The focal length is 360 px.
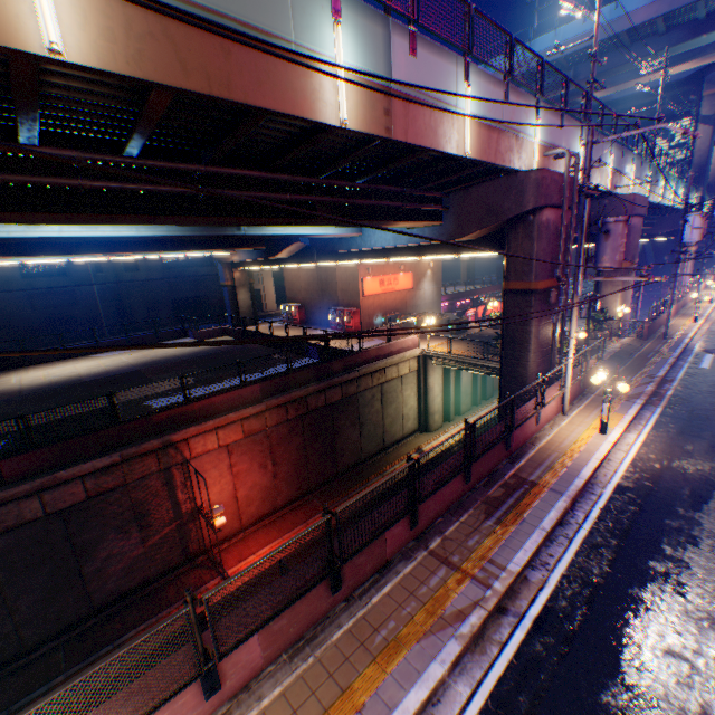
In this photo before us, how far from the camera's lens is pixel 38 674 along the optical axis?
11898 millimetres

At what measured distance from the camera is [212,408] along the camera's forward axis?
619 inches

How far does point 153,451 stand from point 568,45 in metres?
49.5

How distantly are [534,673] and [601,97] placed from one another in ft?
208

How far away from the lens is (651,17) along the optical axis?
3053cm

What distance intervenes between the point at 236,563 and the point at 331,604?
11073 millimetres

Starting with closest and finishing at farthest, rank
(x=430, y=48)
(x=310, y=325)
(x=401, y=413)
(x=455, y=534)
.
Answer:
(x=455, y=534) < (x=430, y=48) < (x=401, y=413) < (x=310, y=325)

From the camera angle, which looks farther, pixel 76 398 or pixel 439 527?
pixel 76 398

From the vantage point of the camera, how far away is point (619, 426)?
13.0 meters

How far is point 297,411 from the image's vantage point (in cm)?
1859

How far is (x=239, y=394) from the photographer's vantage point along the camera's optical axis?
54.1ft

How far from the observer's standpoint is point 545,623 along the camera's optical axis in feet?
21.6

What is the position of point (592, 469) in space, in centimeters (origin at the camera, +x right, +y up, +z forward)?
(699, -334, 1062)

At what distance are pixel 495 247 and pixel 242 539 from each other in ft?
59.6

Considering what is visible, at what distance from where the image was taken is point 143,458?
1395cm

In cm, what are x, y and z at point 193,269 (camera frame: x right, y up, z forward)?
(-2054, 1101, 4488)

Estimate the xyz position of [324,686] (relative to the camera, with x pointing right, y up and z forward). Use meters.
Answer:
(-0.52, -5.22, 5.67)

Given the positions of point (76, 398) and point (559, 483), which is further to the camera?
point (76, 398)

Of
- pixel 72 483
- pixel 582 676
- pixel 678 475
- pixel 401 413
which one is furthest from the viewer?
pixel 401 413

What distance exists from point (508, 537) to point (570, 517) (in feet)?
6.65

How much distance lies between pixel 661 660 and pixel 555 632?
1.55 m

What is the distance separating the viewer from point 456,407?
2847cm

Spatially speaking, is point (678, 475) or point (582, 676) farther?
point (678, 475)
